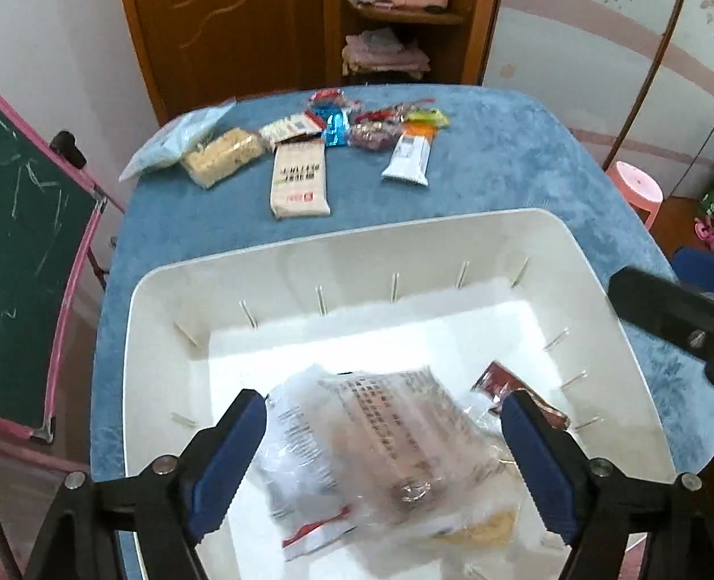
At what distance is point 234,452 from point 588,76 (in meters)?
1.373

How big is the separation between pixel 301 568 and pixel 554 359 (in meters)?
0.256

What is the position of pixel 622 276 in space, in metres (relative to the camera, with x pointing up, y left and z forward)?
(0.005, -0.086, 0.090)

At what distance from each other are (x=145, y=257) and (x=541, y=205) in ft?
1.471

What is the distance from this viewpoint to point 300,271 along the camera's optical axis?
0.245 m

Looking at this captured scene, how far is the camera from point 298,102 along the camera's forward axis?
481 mm

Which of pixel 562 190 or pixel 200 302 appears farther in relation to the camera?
pixel 562 190

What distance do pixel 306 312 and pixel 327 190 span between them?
0.153 metres

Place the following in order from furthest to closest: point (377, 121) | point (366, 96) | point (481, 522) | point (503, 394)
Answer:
1. point (366, 96)
2. point (377, 121)
3. point (503, 394)
4. point (481, 522)

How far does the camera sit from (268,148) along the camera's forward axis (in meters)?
0.406

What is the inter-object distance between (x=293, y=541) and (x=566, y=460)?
198 mm

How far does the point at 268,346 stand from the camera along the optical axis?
0.889ft

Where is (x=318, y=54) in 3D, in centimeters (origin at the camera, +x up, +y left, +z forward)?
(105.9, 19.1, 130.7)

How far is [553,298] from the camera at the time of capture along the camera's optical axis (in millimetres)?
253

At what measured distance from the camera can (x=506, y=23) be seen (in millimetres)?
712

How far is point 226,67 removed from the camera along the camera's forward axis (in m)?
1.271

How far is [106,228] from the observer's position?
101.3 centimetres

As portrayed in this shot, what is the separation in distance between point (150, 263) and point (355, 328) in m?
0.227

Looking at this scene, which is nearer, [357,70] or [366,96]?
[366,96]

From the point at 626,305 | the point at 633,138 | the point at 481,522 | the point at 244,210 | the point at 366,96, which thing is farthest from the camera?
the point at 633,138

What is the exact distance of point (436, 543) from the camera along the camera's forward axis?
0.610 feet

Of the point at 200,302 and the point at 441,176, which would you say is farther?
the point at 441,176

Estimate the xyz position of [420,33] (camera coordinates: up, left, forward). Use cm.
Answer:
(99.3, -22.6, 106.1)
